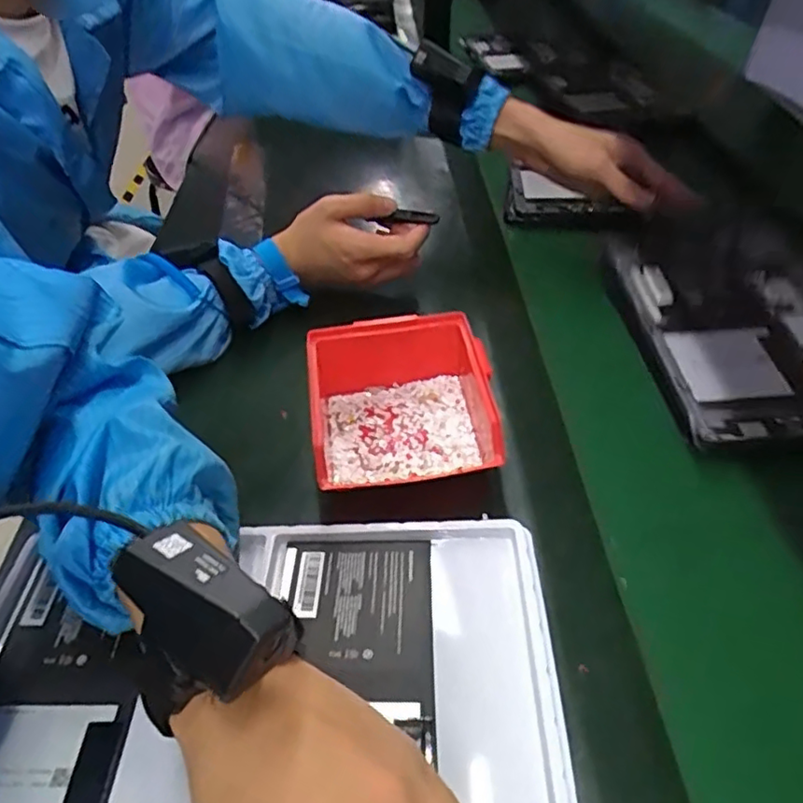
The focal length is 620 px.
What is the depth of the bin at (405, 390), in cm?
44.2
